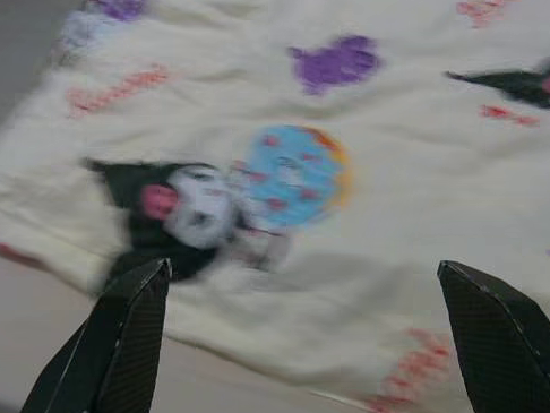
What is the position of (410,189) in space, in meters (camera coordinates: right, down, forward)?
(0.130, -0.016, 0.449)

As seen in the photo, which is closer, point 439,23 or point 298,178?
point 298,178

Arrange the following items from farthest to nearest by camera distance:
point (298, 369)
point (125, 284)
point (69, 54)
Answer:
point (69, 54) → point (298, 369) → point (125, 284)

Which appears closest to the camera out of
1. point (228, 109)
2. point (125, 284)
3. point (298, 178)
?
point (125, 284)

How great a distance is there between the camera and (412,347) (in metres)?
0.367

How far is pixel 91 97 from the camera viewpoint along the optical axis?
58.6cm

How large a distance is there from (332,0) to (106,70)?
1.024 ft

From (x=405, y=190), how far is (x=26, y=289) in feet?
1.334

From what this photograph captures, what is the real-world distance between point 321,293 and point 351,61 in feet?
1.000

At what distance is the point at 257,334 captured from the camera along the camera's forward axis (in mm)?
411

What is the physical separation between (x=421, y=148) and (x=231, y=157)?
0.198m

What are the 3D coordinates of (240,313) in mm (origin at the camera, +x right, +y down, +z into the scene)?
(-31, 98, 421)

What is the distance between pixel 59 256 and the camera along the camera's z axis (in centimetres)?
48.6

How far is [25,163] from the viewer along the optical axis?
0.538 meters

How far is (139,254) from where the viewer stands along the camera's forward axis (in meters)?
0.469

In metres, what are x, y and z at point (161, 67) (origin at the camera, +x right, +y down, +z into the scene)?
(-0.145, -0.177, 0.597)

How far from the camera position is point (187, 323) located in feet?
1.429

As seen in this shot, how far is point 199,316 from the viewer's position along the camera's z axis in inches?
17.05

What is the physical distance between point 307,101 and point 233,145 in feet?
0.337

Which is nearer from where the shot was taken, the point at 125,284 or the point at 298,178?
the point at 125,284

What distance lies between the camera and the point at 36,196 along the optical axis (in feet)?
1.690

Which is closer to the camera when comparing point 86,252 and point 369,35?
point 86,252

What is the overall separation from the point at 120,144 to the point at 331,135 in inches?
9.40
